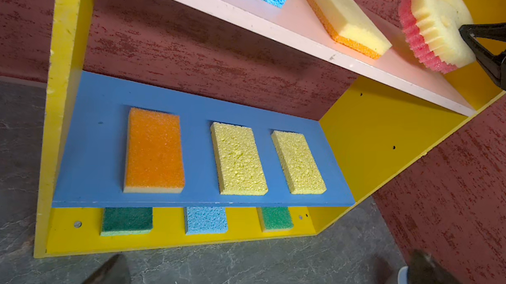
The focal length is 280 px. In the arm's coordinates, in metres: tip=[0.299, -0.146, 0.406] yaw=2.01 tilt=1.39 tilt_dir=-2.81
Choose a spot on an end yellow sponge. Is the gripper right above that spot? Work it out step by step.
End yellow sponge: at (242, 179)
Spot straight below the gripper: below the picture
Offset right in the picture ≈ 0.095 m
Offset up in the picture ≈ 0.228 m
Picture right, in the arm's axes = (cos(yaw), sin(yaw)) = (cos(2.01), sin(2.01)) = (-0.425, 0.905)
Picture up, in the arm's axes = (-sin(yaw), cos(yaw)) = (-0.905, -0.425)
Move = offset right × picture right + offset up × picture up = 0.095 × (-0.425, 0.905) + 0.228 × (-0.905, -0.425) = (-0.247, -0.011) m
Goal = tip + move = (0.299, -0.146) + (-0.247, -0.011) = (0.052, -0.157) m
Distance to move = √((-0.247)² + (-0.011)²) = 0.247 m
Lined up (within 0.02 m)? 0.247 ≥ 0.02, so no
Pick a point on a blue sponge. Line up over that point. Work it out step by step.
Blue sponge: at (206, 219)
Spot straight below the gripper: below the picture
Offset right in the picture ≈ 0.090 m
Offset up in the picture ≈ 0.234 m
Picture right, in the arm's axes = (cos(yaw), sin(yaw)) = (cos(2.01), sin(2.01)) = (-0.425, 0.905)
Picture up, in the arm's axes = (-sin(yaw), cos(yaw)) = (-0.905, -0.425)
Move = offset right × picture right + offset up × picture up = 0.090 × (-0.425, 0.905) + 0.234 × (-0.905, -0.425) = (-0.250, -0.018) m
Goal = tip + move = (0.299, -0.146) + (-0.250, -0.018) = (0.049, -0.164) m
Distance to move = √((-0.250)² + (-0.018)²) = 0.251 m
Lined up to begin with (within 0.02 m)? 0.251 ≥ 0.02, so no
